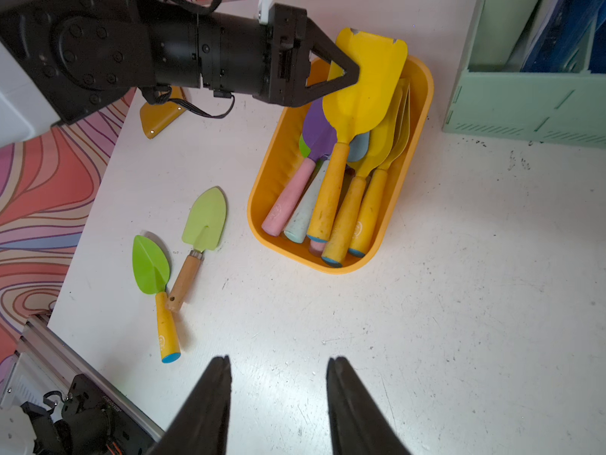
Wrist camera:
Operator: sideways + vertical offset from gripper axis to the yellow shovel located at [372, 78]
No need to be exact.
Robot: Right 9 cm; up 10 cm
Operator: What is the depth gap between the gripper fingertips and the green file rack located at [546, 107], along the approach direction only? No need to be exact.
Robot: ~20 cm
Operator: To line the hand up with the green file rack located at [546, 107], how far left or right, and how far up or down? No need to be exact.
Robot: Right 25 cm; up 8 cm
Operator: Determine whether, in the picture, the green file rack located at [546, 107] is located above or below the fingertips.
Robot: Above
